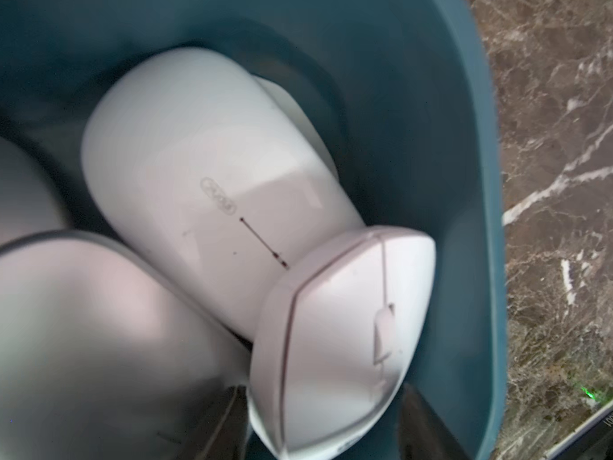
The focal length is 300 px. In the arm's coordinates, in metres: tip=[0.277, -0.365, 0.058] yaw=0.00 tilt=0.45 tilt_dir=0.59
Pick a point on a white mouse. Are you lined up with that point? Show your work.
White mouse: pixel (213, 187)
Spot straight below the gripper: (287, 333)
Offset right in the picture ≈ -0.027 m
Offset up in the picture ≈ 0.064 m
Picture right, in the arm's axes = (cos(yaw), sin(yaw)) = (cos(0.00), sin(0.00)) = (1.000, 0.000)
Picture up, in the arm's axes = (-sin(yaw), cos(yaw)) = (0.000, 1.000)
Move = offset right · picture right + offset up · picture up = -0.027 · (1.000, 0.000) + 0.064 · (0.000, 1.000) = (-0.027, 0.064) m
New position = tip + move = (0.277, -0.365) + (-0.027, 0.064) = (0.250, -0.301) m
Distance to move = √((-0.027)² + 0.064²) = 0.069 m
Lined up (within 0.02 m)? 0.069 ≥ 0.02, so no
